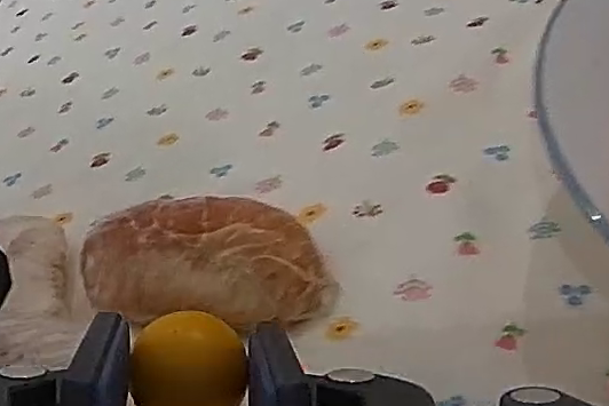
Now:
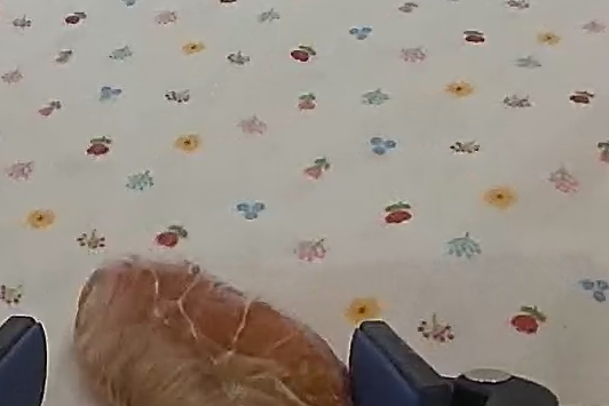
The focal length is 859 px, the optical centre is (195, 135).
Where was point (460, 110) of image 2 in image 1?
[378, 58]
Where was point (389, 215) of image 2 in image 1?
[327, 145]
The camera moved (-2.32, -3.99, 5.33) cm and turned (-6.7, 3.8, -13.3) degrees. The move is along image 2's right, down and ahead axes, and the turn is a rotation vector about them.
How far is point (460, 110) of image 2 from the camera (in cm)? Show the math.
In image 1: (378, 58)
Lens distortion: too large to triangulate
Depth by eye ≈ 23.8 cm
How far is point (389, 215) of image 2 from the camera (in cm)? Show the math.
In image 1: (327, 145)
Lens distortion: small
Without the rotation = (327, 145) rotated by (6.7, -3.8, 13.3) degrees = (276, 69)
Shift in y = 69 − 215 = -146 px
Pixels from centre = 69 − 135 = -66 px
Depth = (focal length × move down − pixels from centre × move ahead) ÷ shift = (859 × (-3.99) − (-66) × 5.33) ÷ (-146) = (-3427.41 − (-351.78)) ÷ (-146) = -3075.63 ÷ (-146) = 21.1 cm
